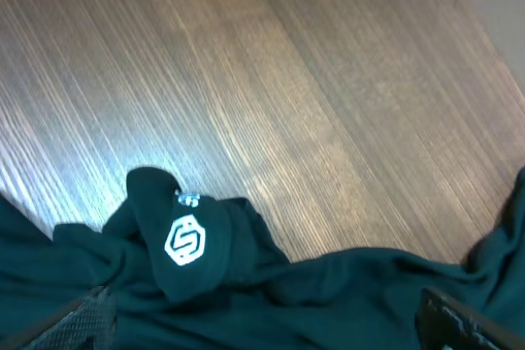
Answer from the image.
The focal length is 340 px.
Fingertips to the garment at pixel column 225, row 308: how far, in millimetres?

137

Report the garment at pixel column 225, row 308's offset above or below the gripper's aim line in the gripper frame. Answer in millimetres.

97 down

